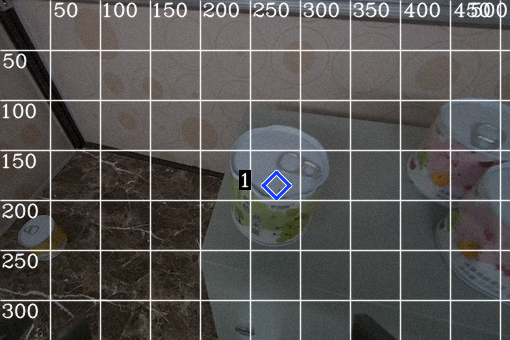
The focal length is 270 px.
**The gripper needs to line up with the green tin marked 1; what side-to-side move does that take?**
Right by 4 cm.

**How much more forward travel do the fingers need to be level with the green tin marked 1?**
11 cm.

